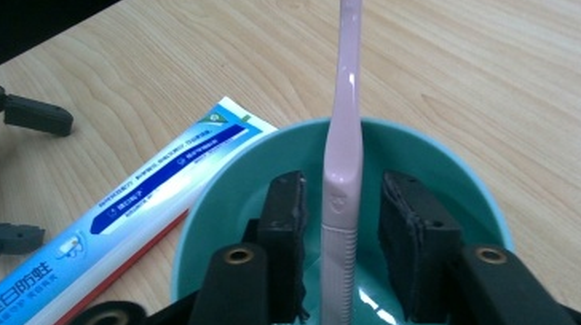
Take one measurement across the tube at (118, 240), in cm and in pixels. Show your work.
Actual span ≈ 3.8 cm
Opposite edges: (91, 207), (134, 260)
Apparent span = sqrt((134 - 91)^2 + (260 - 207)^2) = 68 px
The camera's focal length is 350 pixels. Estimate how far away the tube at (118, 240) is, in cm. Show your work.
Depth = focal length * actual span / apparent span = 350 * 3.8 / 68 = 19.6 cm
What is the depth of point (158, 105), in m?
0.275
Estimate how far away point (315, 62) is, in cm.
27.4
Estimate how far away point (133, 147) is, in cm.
25.6
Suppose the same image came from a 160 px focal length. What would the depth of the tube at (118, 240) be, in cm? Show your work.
Depth = focal length * actual span / apparent span = 160 * 3.8 / 68 = 8.9 cm
